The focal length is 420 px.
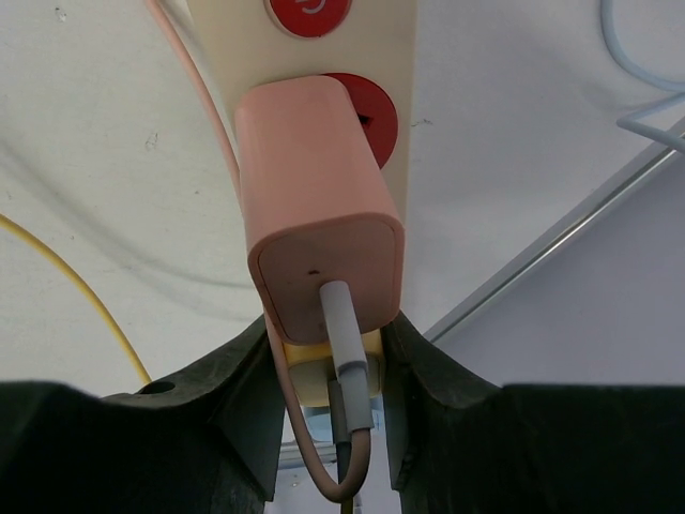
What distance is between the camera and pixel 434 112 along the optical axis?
0.477ft

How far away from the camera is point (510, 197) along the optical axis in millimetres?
197

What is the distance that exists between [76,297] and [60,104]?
0.090m

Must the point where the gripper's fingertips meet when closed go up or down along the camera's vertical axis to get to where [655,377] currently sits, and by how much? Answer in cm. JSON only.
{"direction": "down", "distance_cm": 5.5}

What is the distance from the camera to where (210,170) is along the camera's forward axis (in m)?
0.139

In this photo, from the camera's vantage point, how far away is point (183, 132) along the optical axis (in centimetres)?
12.6

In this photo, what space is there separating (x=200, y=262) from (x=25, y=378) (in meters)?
0.120

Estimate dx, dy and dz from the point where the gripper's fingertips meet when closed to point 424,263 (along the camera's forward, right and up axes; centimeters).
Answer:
(7.4, 4.4, 1.4)

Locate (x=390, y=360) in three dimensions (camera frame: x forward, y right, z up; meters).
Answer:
(0.093, 0.009, -0.023)

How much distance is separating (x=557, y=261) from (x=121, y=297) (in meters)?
0.272

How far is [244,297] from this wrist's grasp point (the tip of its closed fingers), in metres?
0.070

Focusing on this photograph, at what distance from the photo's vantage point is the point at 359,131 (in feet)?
0.288

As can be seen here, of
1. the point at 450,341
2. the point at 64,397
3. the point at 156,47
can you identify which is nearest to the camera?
the point at 64,397

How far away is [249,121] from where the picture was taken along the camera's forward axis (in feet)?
0.289

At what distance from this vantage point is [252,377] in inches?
3.11

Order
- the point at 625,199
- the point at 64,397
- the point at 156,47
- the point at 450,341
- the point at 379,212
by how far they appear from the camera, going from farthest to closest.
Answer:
the point at 450,341 > the point at 625,199 > the point at 156,47 > the point at 379,212 > the point at 64,397

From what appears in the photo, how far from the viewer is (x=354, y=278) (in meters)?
0.086

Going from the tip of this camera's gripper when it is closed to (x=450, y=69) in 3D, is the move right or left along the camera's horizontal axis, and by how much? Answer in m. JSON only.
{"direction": "right", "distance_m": 0.037}

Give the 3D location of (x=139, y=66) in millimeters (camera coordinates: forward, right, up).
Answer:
(108, -55, 49)

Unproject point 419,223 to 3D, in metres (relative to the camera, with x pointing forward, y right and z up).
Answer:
(0.193, 0.031, 0.014)

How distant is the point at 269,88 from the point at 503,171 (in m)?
0.122

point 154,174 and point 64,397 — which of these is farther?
point 154,174

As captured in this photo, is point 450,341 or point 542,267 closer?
point 542,267

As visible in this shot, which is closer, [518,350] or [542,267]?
[542,267]

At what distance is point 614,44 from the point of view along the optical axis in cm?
14.2

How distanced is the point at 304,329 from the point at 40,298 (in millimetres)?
135

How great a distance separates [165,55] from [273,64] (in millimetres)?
36
